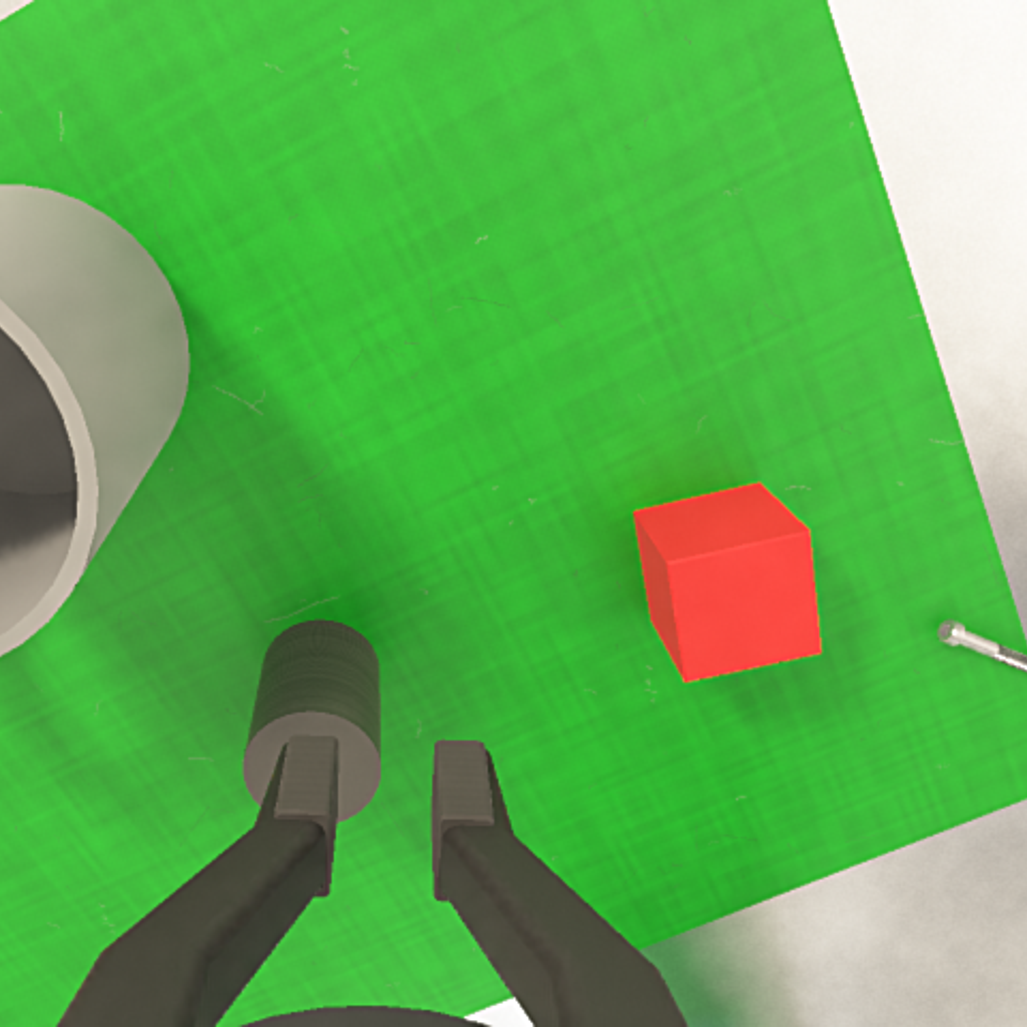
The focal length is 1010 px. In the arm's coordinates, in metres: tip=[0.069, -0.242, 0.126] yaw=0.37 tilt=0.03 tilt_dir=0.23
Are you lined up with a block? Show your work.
Block: at (728, 580)
Going straight down, the gripper lands at: (381, 561)
Error right in the image ≈ 0.074 m
Error up in the image ≈ 0.011 m
Image right, in the arm's axes = (cos(yaw), sin(yaw)) = (cos(0.37), sin(0.37)) = (0.932, 0.362)
Image up, in the arm's axes = (-sin(yaw), cos(yaw)) = (-0.362, 0.932)
Move = error right × image right + error up × image up = 0.074 × (0.932, 0.362) + 0.011 × (-0.362, 0.932) = (0.065, 0.037) m
New position = tip + move = (0.069, -0.242) + (0.065, 0.037) = (0.134, -0.205) m
Distance to move = √(0.065² + 0.037²) = 0.075 m
Lined up (within 0.02 m)? 0.075 ≥ 0.02, so no
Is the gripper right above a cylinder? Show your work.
Cylinder: at (319, 698)
Going straight down, the gripper lands at: (381, 561)
Error right in the image ≈ -0.014 m
Error up in the image ≈ -0.016 m
Image right, in the arm's axes = (cos(yaw), sin(yaw)) = (cos(0.37), sin(0.37)) = (0.932, 0.362)
Image up, in the arm's axes = (-sin(yaw), cos(yaw)) = (-0.362, 0.932)
Move = error right × image right + error up × image up = -0.014 × (0.932, 0.362) + (-0.016) × (-0.362, 0.932) = (-0.007, -0.020) m
New position = tip + move = (0.069, -0.242) + (-0.007, -0.020) = (0.062, -0.262) m
Distance to move = √((-0.007)² + (-0.020)²) = 0.021 m
Lined up (within 0.02 m)? 0.021 ≥ 0.02, so no
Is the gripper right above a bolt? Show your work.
Bolt: at (991, 649)
Going straight down, the gripper lands at: (381, 561)
Error right in the image ≈ 0.154 m
Error up in the image ≈ -0.019 m
Image right, in the arm's axes = (cos(yaw), sin(yaw)) = (cos(0.37), sin(0.37)) = (0.932, 0.362)
Image up, in the arm's axes = (-sin(yaw), cos(yaw)) = (-0.362, 0.932)
Move = error right × image right + error up × image up = 0.154 × (0.932, 0.362) + (-0.019) × (-0.362, 0.932) = (0.150, 0.038) m
New position = tip + move = (0.069, -0.242) + (0.150, 0.038) = (0.219, -0.204) m
Distance to move = √(0.150² + 0.038²) = 0.155 m
Lined up (within 0.02 m)? 0.155 ≥ 0.02, so no
